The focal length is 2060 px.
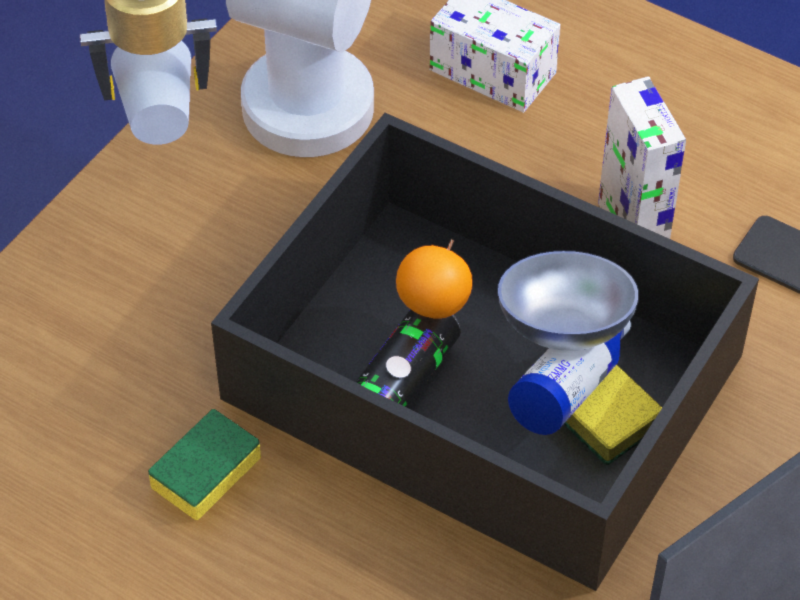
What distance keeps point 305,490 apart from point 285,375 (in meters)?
0.11

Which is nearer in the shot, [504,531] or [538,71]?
[504,531]

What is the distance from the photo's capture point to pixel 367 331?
1.99m

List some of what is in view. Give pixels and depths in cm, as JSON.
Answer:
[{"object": "bottle", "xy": [561, 384], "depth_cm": 182.1}, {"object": "coin", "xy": [398, 367], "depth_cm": 189.1}]

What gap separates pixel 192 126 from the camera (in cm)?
215.4

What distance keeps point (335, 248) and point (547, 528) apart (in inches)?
15.19

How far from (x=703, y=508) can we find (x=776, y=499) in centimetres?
50.2

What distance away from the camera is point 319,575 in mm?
1824

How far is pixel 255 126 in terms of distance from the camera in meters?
2.12

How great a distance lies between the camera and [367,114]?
213.1 centimetres

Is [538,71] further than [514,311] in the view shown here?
Yes

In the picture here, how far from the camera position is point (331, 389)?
1.81 m

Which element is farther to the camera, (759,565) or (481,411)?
(481,411)

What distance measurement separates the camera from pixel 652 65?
7.243 feet

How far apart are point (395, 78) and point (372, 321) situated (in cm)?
32.8

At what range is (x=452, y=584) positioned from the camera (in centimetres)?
181.9

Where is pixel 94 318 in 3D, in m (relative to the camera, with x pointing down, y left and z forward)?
(0.018, 0.297, 1.999)

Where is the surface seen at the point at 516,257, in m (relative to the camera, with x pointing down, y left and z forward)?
(-0.042, -0.115, 2.035)
